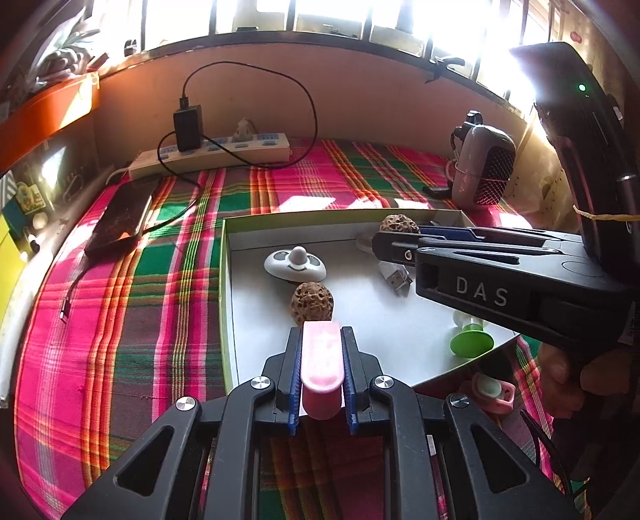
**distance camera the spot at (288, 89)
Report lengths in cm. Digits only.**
35.2

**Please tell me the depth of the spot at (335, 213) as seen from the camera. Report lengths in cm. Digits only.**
20.1

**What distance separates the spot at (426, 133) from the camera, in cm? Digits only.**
45.3

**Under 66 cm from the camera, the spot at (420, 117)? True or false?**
true

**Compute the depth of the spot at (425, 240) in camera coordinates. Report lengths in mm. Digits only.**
110

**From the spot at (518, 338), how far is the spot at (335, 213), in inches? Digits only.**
8.3

